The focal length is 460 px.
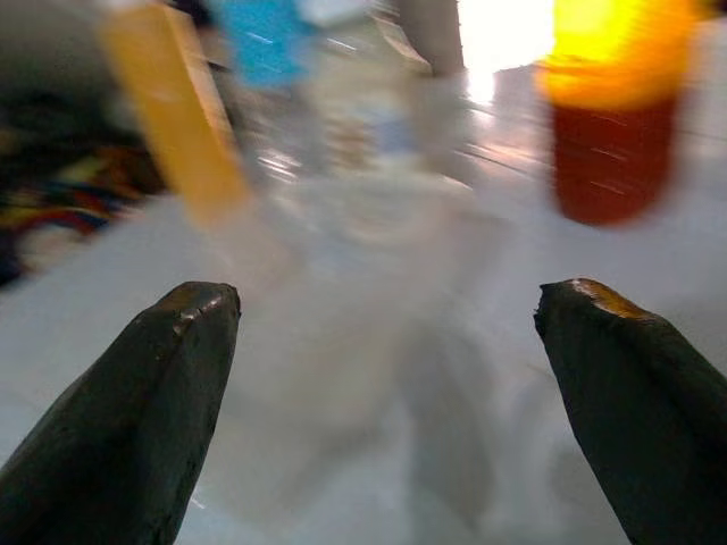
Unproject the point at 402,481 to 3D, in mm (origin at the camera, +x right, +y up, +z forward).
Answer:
(12, -66, 142)

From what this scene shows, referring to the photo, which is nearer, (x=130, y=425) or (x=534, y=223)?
(x=130, y=425)

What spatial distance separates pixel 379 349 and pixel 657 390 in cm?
13.4

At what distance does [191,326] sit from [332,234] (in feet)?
0.687

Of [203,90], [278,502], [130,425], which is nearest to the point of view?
[130,425]

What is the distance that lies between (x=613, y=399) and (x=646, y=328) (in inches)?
0.48

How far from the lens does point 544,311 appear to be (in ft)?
0.320

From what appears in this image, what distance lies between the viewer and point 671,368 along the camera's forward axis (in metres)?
0.063

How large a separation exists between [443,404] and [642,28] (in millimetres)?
167

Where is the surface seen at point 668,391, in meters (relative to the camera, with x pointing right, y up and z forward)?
(0.041, -0.016, 0.061)

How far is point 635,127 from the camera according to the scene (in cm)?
20.1

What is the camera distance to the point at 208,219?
0.344 meters

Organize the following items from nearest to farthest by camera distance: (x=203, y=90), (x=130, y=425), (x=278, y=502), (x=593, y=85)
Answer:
(x=130, y=425)
(x=278, y=502)
(x=593, y=85)
(x=203, y=90)

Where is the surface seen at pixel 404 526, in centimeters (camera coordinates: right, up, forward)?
(1.2, -7.4, 13.1)

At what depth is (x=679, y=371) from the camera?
0.063 metres

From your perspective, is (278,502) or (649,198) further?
(649,198)

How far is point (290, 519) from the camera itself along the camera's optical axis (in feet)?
0.458

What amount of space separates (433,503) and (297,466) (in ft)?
0.151

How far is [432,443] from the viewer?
0.488 ft

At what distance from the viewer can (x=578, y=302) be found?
84 millimetres

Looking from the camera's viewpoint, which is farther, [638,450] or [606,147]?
[606,147]

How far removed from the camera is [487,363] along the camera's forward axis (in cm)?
17.0

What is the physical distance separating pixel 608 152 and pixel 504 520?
0.556 feet
